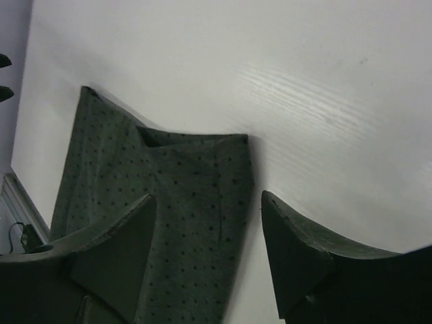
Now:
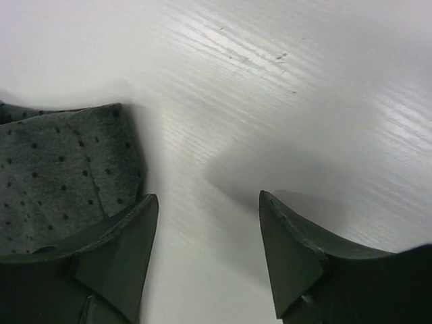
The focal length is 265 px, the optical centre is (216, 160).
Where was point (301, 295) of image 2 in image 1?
on the gripper
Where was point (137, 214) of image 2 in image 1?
on the gripper
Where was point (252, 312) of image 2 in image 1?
hidden
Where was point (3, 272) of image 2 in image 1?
on the gripper
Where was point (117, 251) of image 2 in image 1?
on the gripper
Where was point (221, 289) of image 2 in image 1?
hidden
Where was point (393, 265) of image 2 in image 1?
on the gripper
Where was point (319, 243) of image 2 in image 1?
on the gripper
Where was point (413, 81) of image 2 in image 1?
out of view
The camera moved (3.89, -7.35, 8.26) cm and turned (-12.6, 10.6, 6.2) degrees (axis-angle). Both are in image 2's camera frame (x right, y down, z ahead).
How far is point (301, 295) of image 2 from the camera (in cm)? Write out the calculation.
In image 1: it moves with the camera, so can't triangulate
Depth ≈ 7.4 cm
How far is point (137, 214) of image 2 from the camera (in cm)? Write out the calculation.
In image 1: it moves with the camera, so can't triangulate
Depth ≈ 10.9 cm
